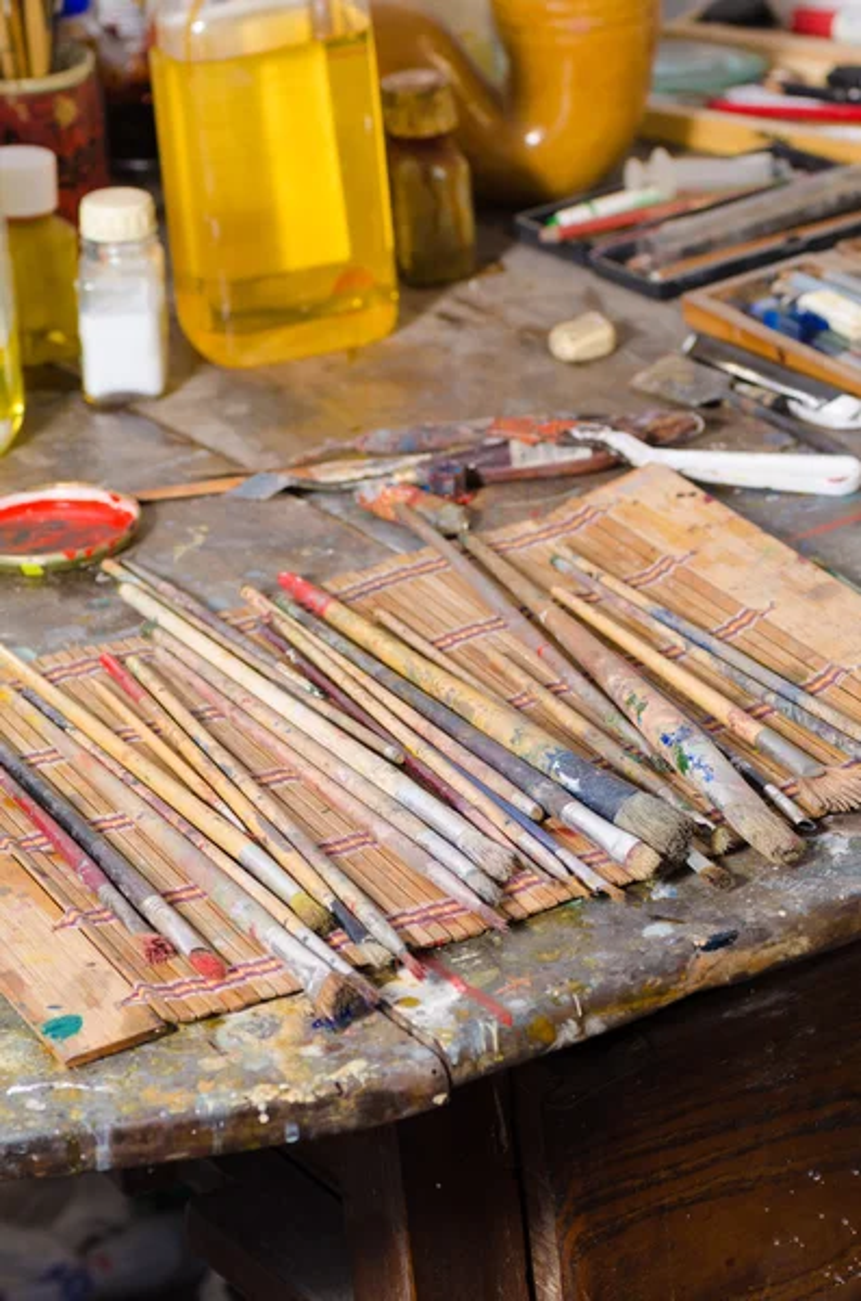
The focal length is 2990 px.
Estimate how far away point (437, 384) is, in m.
1.852
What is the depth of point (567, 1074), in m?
1.391
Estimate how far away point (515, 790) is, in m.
1.362
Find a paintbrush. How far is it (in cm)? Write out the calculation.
Pixel: (508, 729)
Edges: (278, 577), (686, 846)
Span in pixels = sqrt((686 - 278)**2 + (846 - 577)**2) = 489 px
True span ~ 22.5 cm
Depth = focal length * true span / span in pixels = 2990 * 22.5 / 489 = 137.6 cm
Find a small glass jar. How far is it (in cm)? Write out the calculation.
Pixel: (122, 298)
Edges: (118, 187), (122, 404)
Span in pixels = sqrt((122 - 118)**2 + (404 - 187)**2) = 217 px
True span ~ 13.0 cm
Depth = focal length * true span / span in pixels = 2990 * 13.0 / 217 = 179.1 cm
